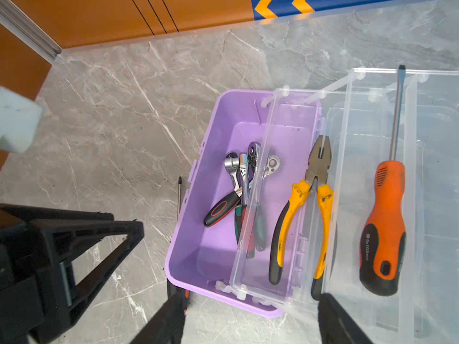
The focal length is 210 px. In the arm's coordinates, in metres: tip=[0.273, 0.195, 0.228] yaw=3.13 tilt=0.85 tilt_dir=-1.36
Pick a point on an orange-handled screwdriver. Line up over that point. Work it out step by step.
Orange-handled screwdriver: at (383, 213)
Spot straight below the gripper: (279, 283)
Error right in the image ≈ 0.092 m
Error up in the image ≈ 0.054 m
Image right, in the arm's axes = (cos(yaw), sin(yaw)) = (cos(3.13), sin(3.13)) = (-1.000, 0.012)
Image up, in the arm's axes = (-sin(yaw), cos(yaw)) = (-0.012, -1.000)
Move = error right · image right + error up · image up = 0.092 · (-1.000, 0.012) + 0.054 · (-0.012, -1.000) = (-0.093, -0.053) m
Goal = tip + move = (0.273, 0.195) + (-0.093, -0.053) = (0.180, 0.142) m
Distance to move = √((-0.093)² + (-0.053)²) = 0.107 m
Already lined up (within 0.02 m)? 0.107 ≥ 0.02, so no
